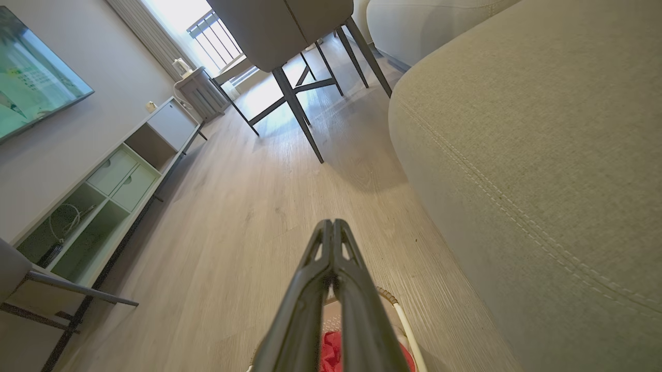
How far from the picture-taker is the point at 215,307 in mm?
854

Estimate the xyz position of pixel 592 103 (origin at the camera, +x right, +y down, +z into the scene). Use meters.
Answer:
(0.212, -0.065, 0.195)

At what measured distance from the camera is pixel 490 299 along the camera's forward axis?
31.6 cm

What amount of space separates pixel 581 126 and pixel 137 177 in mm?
2190

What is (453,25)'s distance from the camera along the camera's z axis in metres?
0.65

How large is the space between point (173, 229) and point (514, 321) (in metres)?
1.74

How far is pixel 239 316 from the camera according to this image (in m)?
0.77

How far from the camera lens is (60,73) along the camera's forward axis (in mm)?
1920

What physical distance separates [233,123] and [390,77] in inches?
74.05

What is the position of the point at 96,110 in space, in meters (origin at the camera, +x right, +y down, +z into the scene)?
(-2.020, -0.642, 2.134)

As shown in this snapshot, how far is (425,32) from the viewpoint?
2.633ft

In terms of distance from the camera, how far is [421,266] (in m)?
0.57

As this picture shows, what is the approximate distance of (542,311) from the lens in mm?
199

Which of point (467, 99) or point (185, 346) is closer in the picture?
point (467, 99)

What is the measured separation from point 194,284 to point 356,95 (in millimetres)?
1232

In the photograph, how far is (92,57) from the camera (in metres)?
2.37

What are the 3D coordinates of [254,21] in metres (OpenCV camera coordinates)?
(-0.242, -0.525, 0.806)

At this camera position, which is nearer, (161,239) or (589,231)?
(589,231)

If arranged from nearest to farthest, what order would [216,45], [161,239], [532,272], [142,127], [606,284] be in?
[606,284] → [532,272] → [161,239] → [142,127] → [216,45]

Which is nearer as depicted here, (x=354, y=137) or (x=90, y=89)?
(x=354, y=137)

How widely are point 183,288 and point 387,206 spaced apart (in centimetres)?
90.4

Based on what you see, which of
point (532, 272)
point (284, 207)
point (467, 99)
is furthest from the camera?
point (284, 207)

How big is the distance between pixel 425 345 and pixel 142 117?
10.359 feet
